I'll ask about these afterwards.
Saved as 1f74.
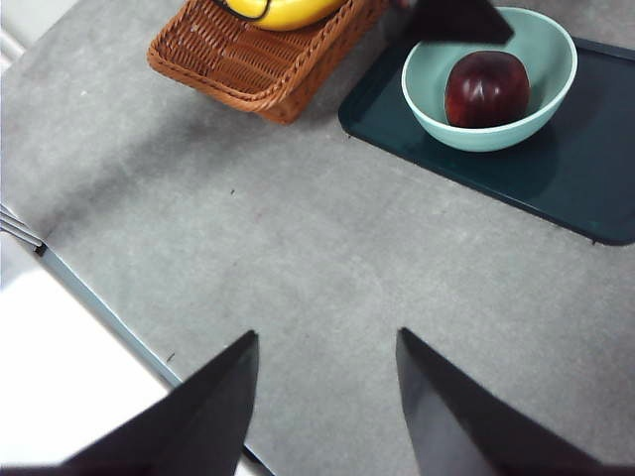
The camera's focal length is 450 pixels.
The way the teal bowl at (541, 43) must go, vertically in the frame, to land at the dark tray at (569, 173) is down.
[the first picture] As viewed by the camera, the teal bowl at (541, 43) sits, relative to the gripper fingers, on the right.
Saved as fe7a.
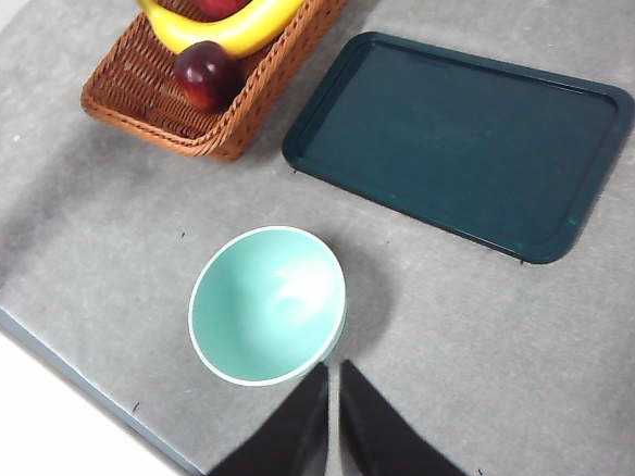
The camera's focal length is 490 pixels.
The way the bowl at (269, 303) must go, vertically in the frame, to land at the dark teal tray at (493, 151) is up.
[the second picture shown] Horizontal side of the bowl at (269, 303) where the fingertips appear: right
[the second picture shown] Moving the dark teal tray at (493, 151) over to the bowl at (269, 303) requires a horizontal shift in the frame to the left.
